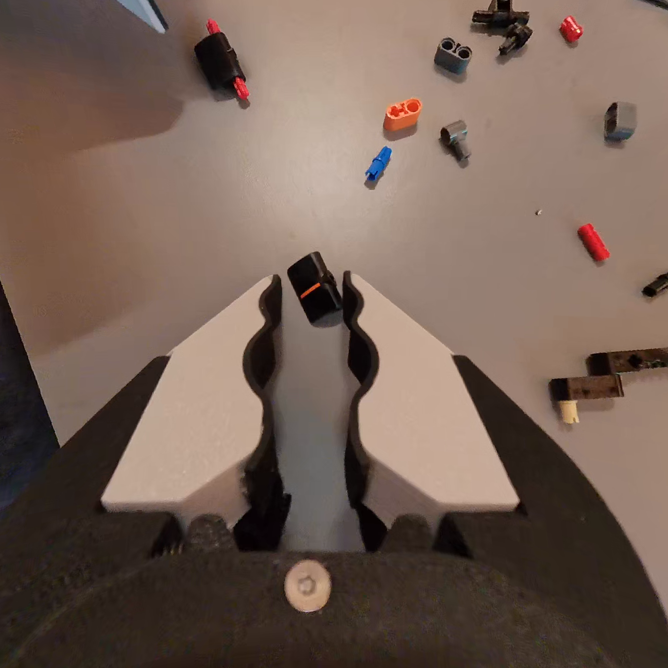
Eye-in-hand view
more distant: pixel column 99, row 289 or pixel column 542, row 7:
pixel column 542, row 7
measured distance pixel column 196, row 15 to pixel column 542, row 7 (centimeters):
16
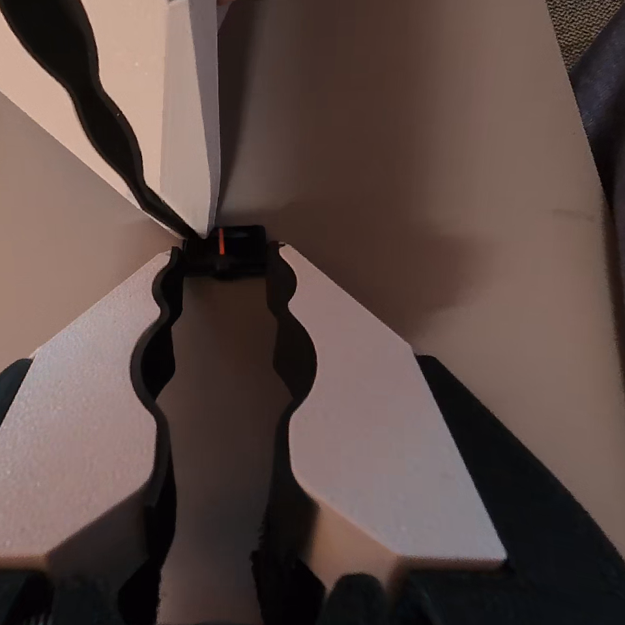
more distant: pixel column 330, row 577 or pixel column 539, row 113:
pixel column 539, row 113
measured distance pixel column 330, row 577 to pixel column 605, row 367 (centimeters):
12
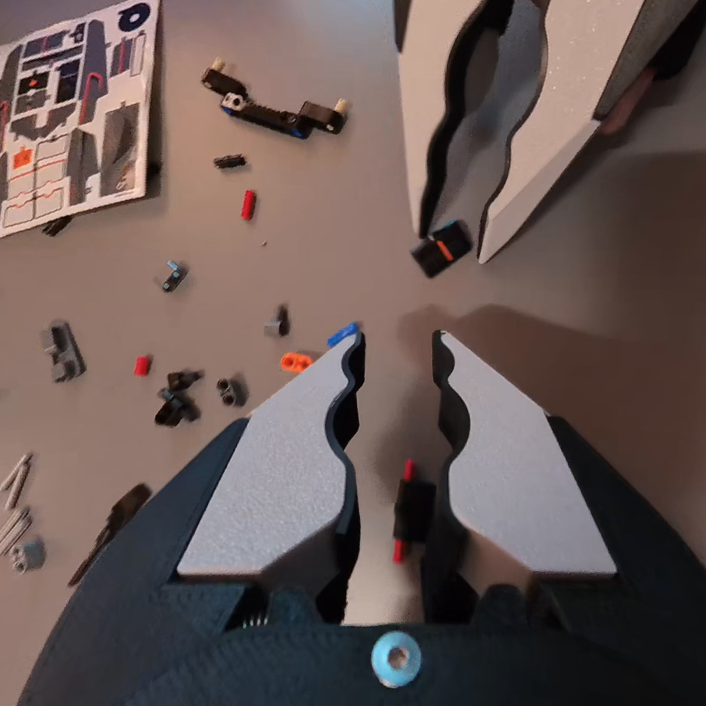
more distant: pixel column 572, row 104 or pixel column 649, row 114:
pixel column 649, row 114
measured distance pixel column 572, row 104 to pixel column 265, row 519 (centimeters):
14
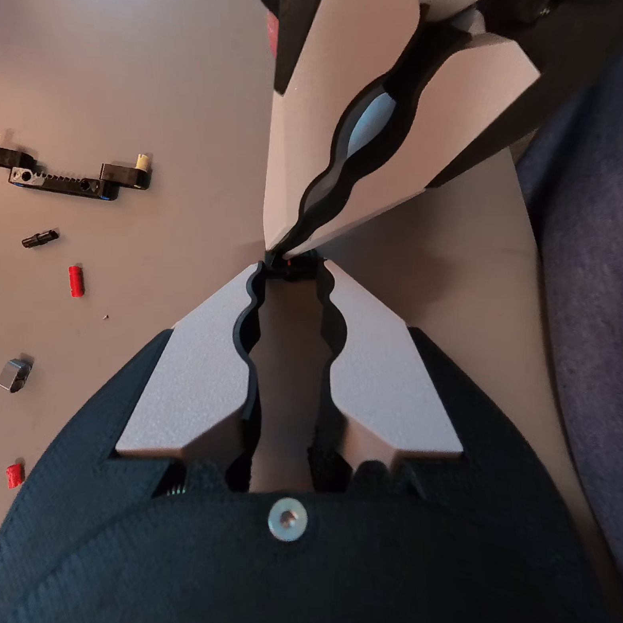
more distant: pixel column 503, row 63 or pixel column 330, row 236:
pixel column 330, row 236
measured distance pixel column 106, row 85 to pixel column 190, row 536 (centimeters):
21
